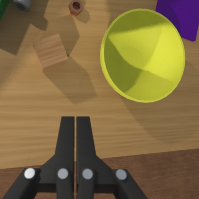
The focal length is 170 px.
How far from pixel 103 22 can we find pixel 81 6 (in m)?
0.045

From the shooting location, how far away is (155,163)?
3.866 ft

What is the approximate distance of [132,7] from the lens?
0.972 ft

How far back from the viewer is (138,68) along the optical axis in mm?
295

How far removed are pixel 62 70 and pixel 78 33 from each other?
6.5cm

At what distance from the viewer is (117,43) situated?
0.280m

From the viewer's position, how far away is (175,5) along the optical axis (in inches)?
12.64

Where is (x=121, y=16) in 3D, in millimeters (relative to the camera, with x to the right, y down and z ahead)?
(28, -114, 236)

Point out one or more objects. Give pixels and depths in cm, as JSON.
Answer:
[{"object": "tile", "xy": [182, 16], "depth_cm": 32.7}, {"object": "nut", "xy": [78, 4], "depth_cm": 25.6}, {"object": "bowl", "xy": [142, 55], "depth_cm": 29.8}]

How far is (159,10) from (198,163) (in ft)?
4.277

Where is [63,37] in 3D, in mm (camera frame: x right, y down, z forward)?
(-57, -97, 252)

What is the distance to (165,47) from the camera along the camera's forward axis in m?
0.290

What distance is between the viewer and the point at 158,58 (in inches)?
11.74

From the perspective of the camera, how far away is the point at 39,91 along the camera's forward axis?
23.7cm
